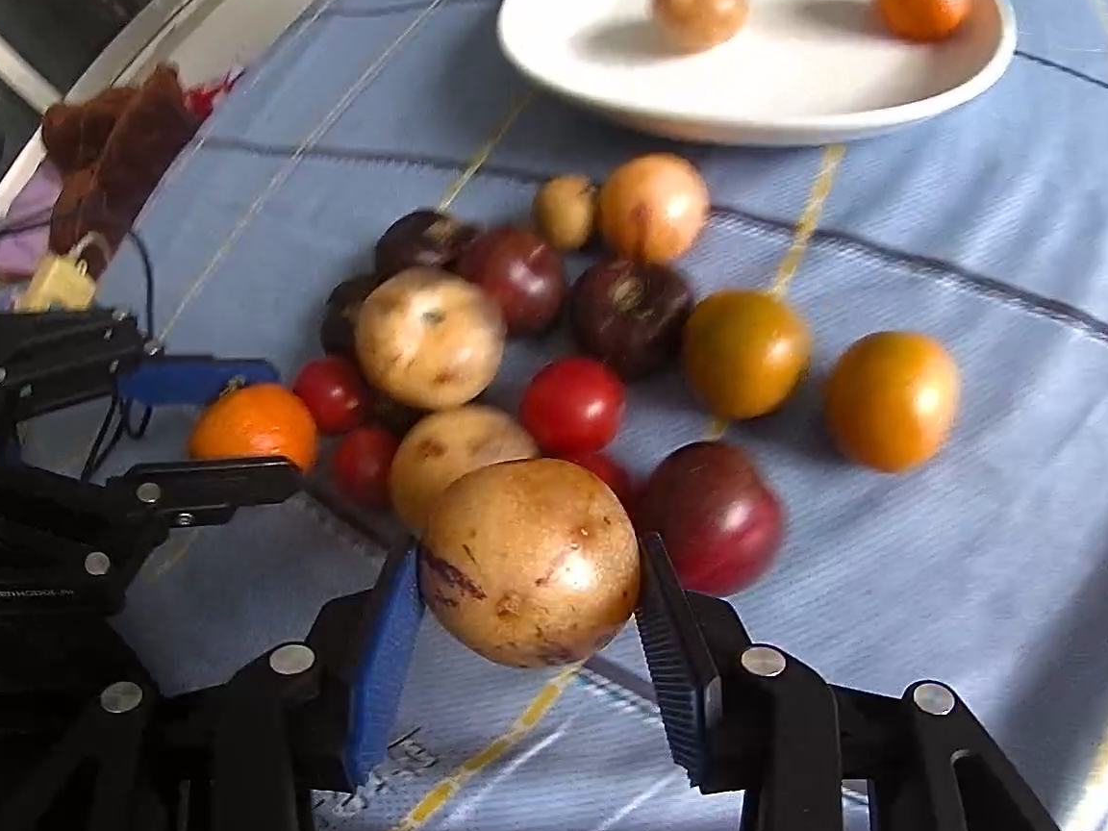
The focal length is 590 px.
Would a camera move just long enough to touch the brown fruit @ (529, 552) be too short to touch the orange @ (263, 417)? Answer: yes
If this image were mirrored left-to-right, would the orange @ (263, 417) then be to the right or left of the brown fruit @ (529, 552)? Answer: right
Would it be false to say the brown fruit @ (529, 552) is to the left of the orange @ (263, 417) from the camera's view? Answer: yes
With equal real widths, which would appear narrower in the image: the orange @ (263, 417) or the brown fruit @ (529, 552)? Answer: the orange
